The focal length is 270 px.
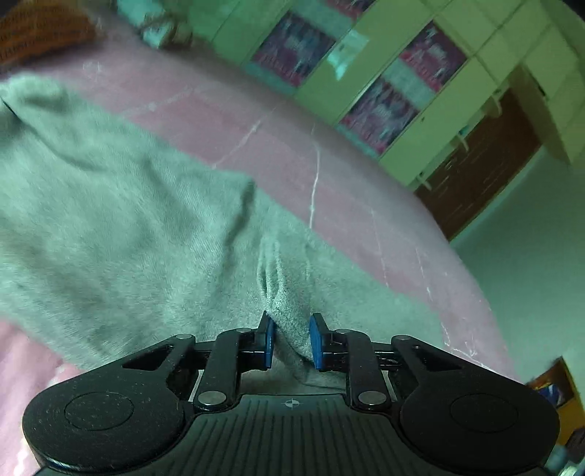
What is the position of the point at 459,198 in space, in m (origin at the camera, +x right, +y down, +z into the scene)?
(1.652, -0.561, 2.371)

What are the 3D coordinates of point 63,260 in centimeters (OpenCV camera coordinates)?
(-12.3, 0.3, 10.9)

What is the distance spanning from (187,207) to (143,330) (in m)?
0.107

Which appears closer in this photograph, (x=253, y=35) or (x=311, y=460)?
(x=311, y=460)

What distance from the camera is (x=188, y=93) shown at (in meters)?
0.388

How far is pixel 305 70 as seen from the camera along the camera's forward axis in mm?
1430

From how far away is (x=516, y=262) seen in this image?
6.350 ft

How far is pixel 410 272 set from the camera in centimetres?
44.1

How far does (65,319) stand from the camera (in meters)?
0.093

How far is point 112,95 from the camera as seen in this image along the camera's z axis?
25.0 cm

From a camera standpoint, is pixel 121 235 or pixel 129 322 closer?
pixel 129 322

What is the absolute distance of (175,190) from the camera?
0.198 meters

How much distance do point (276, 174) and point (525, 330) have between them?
7.876 feet

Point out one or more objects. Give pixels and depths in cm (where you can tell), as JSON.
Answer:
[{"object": "brown door", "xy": [475, 165], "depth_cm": 213.4}, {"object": "pink bed cover", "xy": [329, 165]}]

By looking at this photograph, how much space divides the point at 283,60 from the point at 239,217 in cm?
164.6

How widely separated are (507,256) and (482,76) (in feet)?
5.367

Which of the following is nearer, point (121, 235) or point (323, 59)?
point (121, 235)

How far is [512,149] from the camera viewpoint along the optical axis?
77.70 inches
